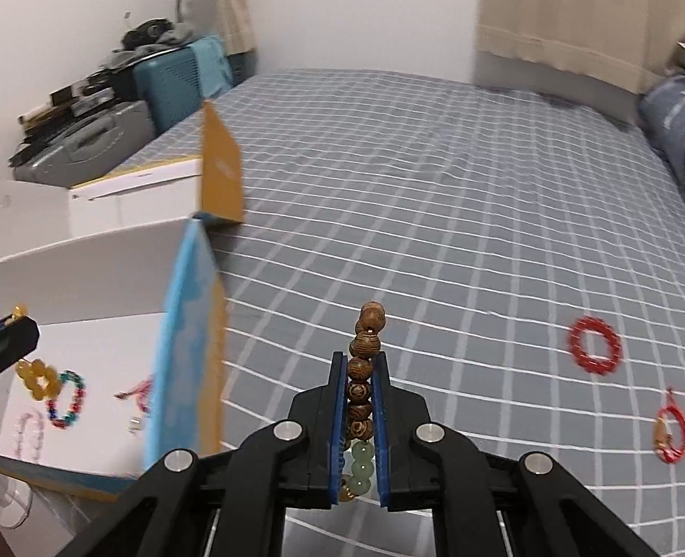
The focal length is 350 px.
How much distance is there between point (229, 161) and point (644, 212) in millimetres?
790

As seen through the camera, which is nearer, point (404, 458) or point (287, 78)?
point (404, 458)

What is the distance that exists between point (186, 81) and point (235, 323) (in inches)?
39.73

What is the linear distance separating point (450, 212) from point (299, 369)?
1.130 feet

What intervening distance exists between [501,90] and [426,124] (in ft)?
1.215

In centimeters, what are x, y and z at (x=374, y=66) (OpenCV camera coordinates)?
(10.2, -74.0, 106.0)

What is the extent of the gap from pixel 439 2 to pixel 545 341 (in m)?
1.068

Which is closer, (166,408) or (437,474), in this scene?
(437,474)

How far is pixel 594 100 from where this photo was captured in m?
0.817

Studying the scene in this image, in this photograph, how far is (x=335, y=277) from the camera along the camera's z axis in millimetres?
413

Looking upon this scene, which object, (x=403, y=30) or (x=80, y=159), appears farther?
(x=403, y=30)

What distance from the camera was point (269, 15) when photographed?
40.53 inches

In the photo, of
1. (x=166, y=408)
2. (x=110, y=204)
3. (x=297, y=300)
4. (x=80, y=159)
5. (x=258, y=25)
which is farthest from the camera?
(x=258, y=25)

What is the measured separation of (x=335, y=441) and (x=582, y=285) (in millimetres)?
443

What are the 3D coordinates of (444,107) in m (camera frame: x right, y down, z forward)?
(0.281, -0.482, 0.872)

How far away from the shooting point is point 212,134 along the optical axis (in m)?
0.337

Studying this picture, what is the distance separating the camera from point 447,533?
0.045 m

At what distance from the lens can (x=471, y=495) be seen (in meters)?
0.052

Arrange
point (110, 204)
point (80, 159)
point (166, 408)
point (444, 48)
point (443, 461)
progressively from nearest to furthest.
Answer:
1. point (443, 461)
2. point (166, 408)
3. point (110, 204)
4. point (80, 159)
5. point (444, 48)

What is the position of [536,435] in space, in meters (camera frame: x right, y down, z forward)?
(0.166, 0.137, 0.247)

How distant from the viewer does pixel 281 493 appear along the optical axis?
6.2cm

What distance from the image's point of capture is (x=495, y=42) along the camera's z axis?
30.08 inches

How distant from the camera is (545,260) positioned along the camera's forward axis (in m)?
0.425
